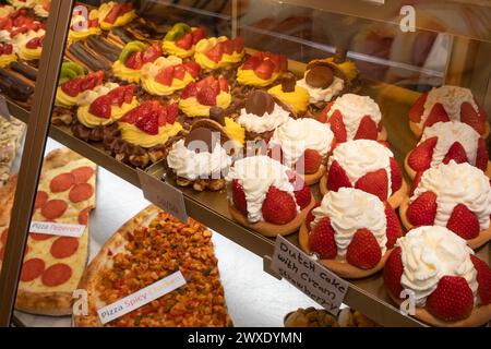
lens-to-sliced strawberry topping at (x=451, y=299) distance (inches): 26.3
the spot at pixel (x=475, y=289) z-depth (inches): 26.6
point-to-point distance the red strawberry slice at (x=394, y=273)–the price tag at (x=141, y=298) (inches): 14.9
